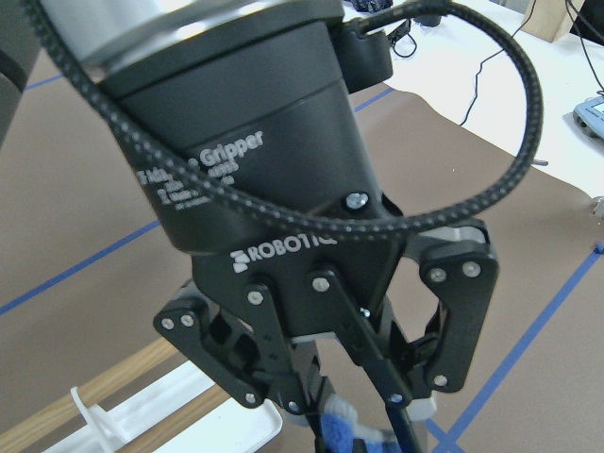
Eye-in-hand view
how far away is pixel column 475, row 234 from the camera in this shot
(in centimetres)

11.9 centimetres

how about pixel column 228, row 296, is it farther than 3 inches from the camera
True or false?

true

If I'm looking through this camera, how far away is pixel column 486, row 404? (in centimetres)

42.2 centimetres

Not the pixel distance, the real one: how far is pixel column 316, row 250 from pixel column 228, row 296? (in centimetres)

3.4 centimetres

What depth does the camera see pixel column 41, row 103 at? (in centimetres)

71.8 centimetres

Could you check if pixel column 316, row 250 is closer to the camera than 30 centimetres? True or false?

true

